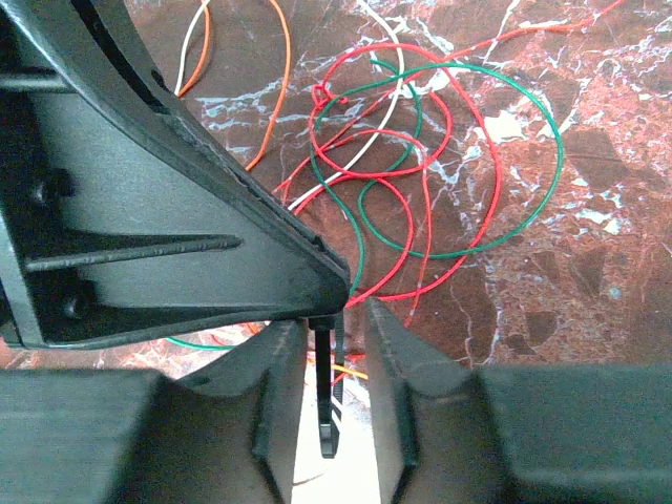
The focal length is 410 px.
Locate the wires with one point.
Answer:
[412,173]

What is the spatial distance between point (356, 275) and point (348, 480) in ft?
0.330

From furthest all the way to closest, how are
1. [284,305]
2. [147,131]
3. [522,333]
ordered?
1. [522,333]
2. [284,305]
3. [147,131]

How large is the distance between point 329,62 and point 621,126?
150 mm

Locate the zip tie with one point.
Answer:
(328, 395)

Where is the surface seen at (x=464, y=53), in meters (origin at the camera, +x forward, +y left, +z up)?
(0.211, -0.065, 0.104)

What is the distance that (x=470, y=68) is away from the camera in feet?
0.686

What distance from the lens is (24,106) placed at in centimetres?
8.7

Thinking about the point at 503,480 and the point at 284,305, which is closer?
the point at 503,480

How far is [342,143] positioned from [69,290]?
152mm

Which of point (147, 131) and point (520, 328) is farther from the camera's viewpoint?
point (520, 328)

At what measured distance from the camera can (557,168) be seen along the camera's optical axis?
195 mm

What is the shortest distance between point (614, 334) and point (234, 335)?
0.184 metres

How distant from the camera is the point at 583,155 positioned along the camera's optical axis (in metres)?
0.193

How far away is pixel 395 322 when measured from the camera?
0.113 meters

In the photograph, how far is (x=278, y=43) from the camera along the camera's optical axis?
0.777 feet

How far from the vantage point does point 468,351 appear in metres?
0.195

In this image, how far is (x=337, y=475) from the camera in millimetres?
202

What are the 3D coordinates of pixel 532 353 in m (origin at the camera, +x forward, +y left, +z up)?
(0.189, -0.089, -0.045)
